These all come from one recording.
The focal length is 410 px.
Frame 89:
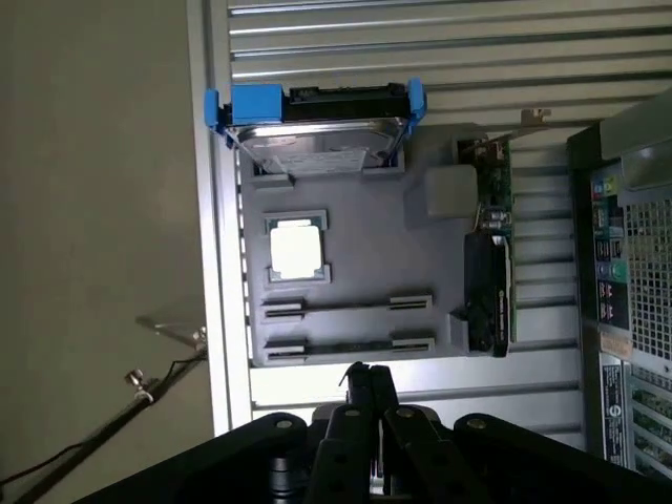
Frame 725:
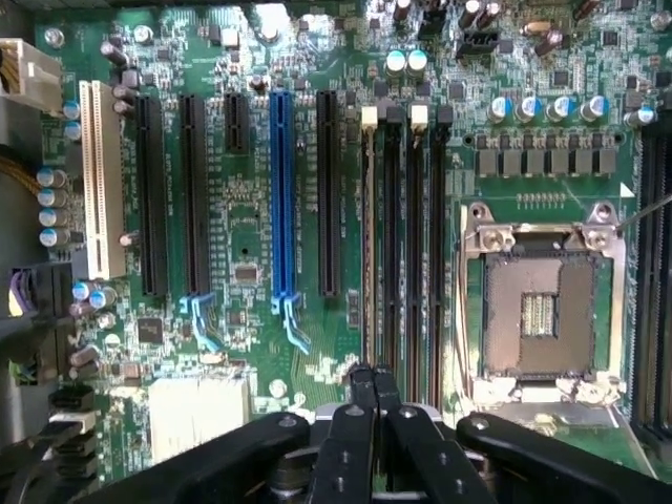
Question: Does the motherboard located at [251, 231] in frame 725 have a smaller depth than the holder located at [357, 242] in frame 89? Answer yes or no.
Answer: Yes

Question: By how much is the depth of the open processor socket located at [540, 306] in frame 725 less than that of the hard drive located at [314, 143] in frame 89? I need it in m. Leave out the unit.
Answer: 0.054

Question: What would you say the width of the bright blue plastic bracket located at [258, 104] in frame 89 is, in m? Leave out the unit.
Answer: 0.026

